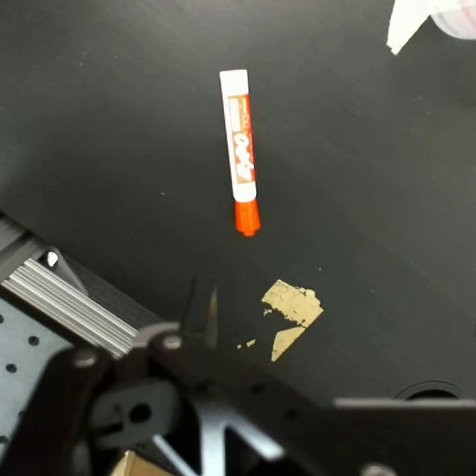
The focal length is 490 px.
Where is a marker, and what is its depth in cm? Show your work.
Pixel: (241, 142)
Edges: (233, 70), (246, 236)
Apparent size = sqrt((246 - 233)^2 + (236 - 70)^2) = 167 px
Actual size: about 12.5 cm
Distance from the camera = focal length * actual size / apparent size = 490 * 12.5 / 167 = 36.7 cm
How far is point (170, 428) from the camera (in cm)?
11.6
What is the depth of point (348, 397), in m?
0.450
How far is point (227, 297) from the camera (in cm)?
40.7
